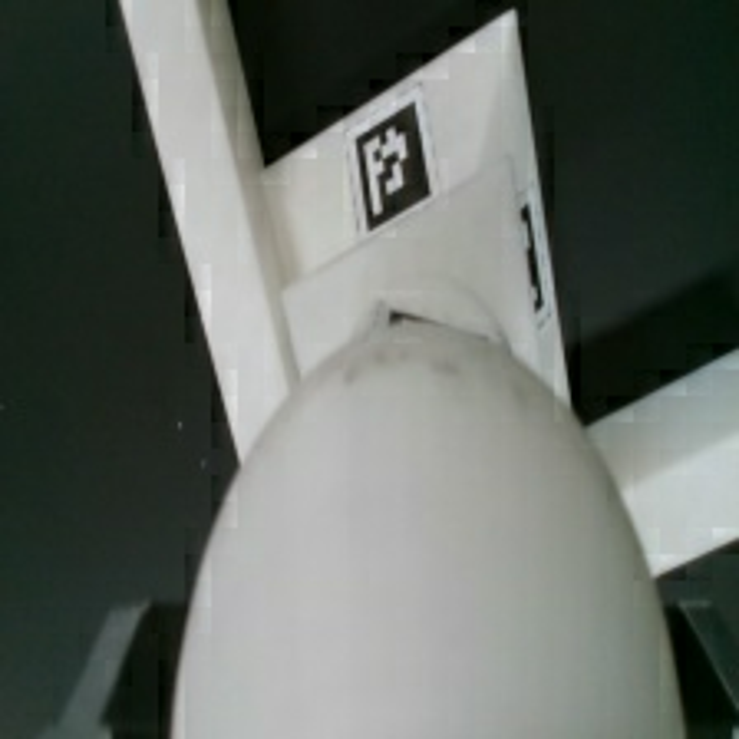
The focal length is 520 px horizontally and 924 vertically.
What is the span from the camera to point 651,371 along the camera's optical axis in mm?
186

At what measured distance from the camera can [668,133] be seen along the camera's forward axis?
0.564 ft

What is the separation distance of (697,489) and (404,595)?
136mm

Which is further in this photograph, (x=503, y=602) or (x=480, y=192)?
(x=480, y=192)

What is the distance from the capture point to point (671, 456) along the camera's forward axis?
0.529ft

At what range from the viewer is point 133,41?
14.3 cm

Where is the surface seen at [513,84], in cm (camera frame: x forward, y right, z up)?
(15.9, 4.2, 4.8)

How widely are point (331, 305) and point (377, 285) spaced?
0.037 feet

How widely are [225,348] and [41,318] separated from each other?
0.084 meters

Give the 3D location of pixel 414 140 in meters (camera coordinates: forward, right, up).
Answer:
(0.160, 0.012, 0.039)

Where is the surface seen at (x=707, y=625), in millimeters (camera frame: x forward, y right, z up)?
(75, 48, -21)

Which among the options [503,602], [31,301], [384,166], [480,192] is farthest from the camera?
[31,301]

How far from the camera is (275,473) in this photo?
0.074 meters

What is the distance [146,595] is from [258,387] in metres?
0.089

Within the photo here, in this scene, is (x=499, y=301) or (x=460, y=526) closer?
(x=460, y=526)

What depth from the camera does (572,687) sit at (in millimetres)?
61

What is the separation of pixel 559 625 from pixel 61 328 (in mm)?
191

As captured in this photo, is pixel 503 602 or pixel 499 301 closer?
pixel 503 602

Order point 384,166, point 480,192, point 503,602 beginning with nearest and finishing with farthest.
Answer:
point 503,602 < point 480,192 < point 384,166

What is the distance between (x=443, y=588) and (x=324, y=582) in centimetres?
1.5

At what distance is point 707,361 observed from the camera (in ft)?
0.603

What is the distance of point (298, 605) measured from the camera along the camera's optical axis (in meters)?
0.066

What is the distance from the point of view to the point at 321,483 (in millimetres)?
70
